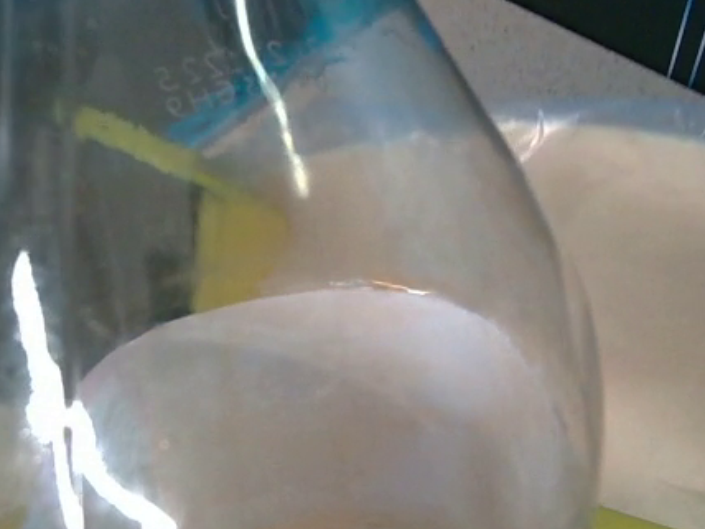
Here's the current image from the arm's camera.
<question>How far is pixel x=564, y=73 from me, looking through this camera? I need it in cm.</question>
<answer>about 55.2 cm</answer>
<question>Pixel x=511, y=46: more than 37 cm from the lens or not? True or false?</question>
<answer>true</answer>
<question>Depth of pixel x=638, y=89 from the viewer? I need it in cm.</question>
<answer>about 52.5 cm</answer>
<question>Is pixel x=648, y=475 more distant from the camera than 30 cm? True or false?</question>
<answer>false</answer>
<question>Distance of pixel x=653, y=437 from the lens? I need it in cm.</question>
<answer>about 21.6 cm</answer>
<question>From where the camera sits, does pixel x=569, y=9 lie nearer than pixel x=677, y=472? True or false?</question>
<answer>false</answer>
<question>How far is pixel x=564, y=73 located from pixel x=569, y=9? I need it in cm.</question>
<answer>about 6.2 cm</answer>
